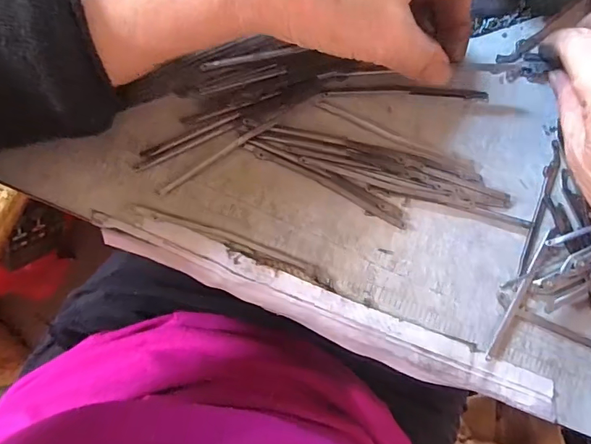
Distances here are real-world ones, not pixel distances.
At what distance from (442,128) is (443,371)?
133mm

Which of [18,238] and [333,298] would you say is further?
[18,238]

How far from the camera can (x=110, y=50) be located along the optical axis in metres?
0.165

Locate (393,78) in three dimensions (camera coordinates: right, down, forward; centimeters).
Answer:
(5.1, -7.4, 23.1)

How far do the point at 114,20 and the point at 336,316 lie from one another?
169 mm

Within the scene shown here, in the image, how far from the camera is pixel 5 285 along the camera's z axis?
0.448 meters

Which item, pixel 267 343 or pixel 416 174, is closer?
pixel 416 174

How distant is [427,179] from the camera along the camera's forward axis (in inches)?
9.66

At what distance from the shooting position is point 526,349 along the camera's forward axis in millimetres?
258

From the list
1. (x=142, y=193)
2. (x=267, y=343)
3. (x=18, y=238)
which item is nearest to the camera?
(x=142, y=193)

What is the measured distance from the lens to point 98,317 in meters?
0.356

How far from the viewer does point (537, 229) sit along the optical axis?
0.839ft

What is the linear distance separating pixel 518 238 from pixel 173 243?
0.616 ft

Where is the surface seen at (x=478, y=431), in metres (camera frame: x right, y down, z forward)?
(0.226, 0.257, 0.575)

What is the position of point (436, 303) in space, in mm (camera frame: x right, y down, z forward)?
(78, 44, 253)

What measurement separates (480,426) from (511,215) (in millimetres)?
424

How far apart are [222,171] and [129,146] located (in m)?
0.047

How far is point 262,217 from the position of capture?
9.43 inches

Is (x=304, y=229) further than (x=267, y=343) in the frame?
No

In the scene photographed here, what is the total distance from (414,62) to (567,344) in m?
0.187

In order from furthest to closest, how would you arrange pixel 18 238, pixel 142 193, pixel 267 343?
pixel 18 238 > pixel 267 343 > pixel 142 193

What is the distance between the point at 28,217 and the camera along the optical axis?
0.439 meters

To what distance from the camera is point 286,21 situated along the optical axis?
16.2 centimetres
